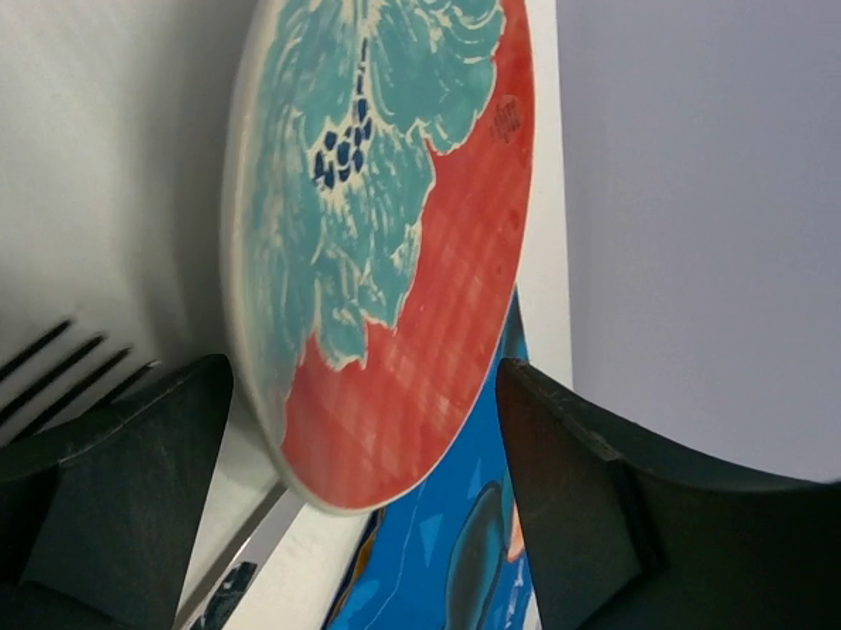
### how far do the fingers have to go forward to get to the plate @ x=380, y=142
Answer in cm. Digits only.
7.9

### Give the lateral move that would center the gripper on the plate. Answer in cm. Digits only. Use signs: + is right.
0.4

